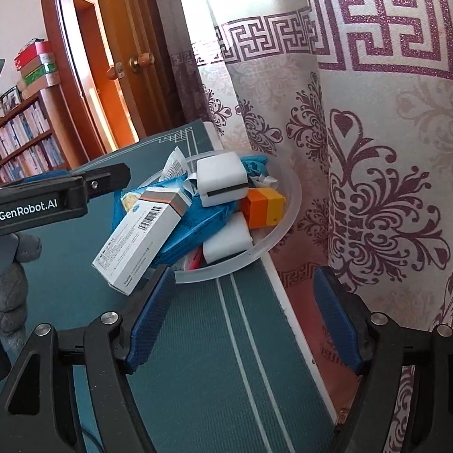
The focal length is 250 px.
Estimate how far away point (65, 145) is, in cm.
124.3
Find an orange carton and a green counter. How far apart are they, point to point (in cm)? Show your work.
Orange carton: at (266, 206), depth ~ 25.1 cm
Green counter: at (202, 372), depth ~ 16.1 cm
Gap across the image ~ 14.2 cm
Depth gap = 25.1 - 16.1 = 9.0 cm
Distance = sqrt(gap across the image**2 + depth gap**2) = sqrt(14.2**2 + 9.0**2) = 16.8 cm
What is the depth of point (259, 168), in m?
0.290
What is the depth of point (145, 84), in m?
0.793
